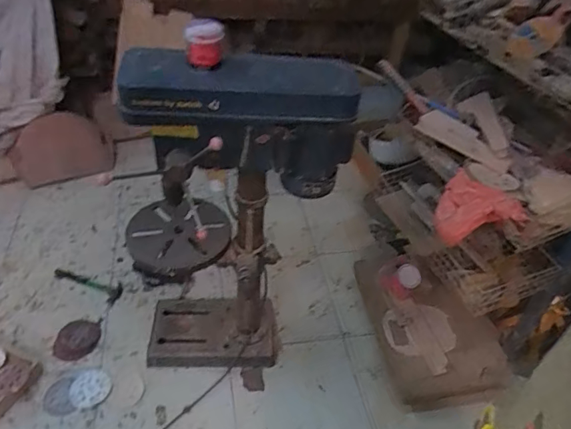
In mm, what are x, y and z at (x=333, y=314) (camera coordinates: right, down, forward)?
(170, 351, 1655)

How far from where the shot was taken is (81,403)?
136.3 cm

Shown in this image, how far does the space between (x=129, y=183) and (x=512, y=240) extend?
1.509 meters

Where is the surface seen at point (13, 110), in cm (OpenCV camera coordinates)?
(-118.1, -45.1, 204.2)

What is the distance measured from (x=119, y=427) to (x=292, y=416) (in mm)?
491

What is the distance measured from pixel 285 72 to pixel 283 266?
3.364ft

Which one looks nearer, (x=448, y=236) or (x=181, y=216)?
(x=448, y=236)

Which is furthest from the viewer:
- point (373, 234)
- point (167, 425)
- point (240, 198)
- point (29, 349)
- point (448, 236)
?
point (373, 234)

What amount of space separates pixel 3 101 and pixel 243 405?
160.2 centimetres

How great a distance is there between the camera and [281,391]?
1444mm

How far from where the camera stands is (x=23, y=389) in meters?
1.369

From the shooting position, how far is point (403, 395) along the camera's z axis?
1.390m

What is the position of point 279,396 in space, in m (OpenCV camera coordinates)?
(-0.017, 0.554, 1.432)

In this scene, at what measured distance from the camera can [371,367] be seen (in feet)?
4.868

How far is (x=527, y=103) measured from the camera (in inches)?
66.20

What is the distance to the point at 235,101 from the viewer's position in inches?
36.63

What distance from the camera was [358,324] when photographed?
1.614 m

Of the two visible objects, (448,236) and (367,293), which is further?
(367,293)

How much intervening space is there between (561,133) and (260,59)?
1.087m

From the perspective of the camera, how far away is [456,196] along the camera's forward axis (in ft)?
3.544

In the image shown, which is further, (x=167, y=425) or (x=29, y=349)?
(x=29, y=349)

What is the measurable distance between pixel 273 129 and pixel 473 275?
68.4 cm

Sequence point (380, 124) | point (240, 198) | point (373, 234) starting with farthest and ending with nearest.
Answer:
point (380, 124), point (373, 234), point (240, 198)
